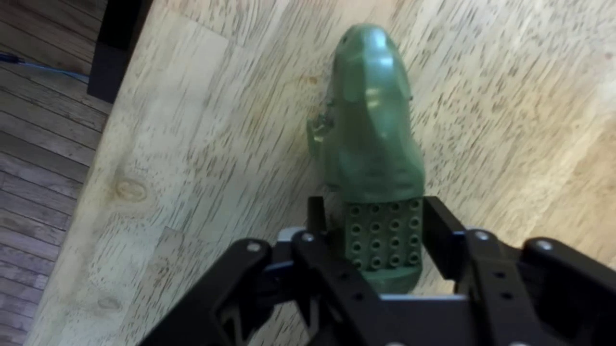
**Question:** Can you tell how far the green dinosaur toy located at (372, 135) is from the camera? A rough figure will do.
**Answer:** approximately 126 mm

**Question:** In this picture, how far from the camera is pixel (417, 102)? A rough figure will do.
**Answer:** approximately 178 mm

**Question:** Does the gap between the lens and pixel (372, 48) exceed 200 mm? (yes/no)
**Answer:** no

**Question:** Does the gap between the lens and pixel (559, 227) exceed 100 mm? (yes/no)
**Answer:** yes

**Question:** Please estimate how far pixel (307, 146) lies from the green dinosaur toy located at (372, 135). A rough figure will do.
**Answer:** approximately 57 mm

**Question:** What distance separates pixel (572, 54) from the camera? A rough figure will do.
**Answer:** approximately 181 mm

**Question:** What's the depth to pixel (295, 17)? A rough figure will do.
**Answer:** approximately 161 mm

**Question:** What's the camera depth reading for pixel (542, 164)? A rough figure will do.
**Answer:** approximately 197 mm

